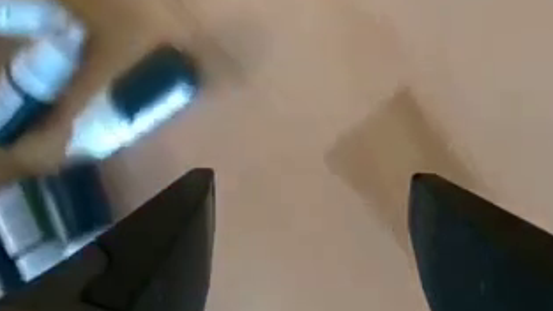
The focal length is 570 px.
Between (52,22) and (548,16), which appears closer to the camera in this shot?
(548,16)

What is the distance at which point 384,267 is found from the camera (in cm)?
17.2

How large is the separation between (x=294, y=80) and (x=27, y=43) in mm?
97

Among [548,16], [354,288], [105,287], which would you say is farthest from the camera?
[354,288]

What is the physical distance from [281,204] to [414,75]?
56mm

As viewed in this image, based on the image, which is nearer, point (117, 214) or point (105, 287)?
point (105, 287)

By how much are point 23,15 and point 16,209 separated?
6.2 cm

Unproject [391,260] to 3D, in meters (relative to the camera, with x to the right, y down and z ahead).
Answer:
(0.033, 0.030, 0.171)

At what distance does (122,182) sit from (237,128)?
44mm

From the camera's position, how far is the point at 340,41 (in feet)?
0.555

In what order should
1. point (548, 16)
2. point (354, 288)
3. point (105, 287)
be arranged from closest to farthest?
1. point (105, 287)
2. point (548, 16)
3. point (354, 288)

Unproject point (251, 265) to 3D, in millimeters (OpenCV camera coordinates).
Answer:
(-8, 34, 183)

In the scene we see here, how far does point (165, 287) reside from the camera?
7.2cm

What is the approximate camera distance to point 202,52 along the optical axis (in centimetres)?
18.0

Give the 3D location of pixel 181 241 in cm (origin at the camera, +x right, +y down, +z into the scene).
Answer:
(-1.3, 1.1, 7.9)

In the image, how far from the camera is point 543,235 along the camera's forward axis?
0.264ft

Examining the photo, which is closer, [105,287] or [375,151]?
[105,287]

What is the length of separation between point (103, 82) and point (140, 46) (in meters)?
0.018

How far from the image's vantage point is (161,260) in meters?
0.071

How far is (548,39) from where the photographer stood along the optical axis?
0.155m

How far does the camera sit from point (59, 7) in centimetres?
18.3

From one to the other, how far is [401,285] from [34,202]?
0.117 metres

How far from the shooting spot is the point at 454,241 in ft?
0.292
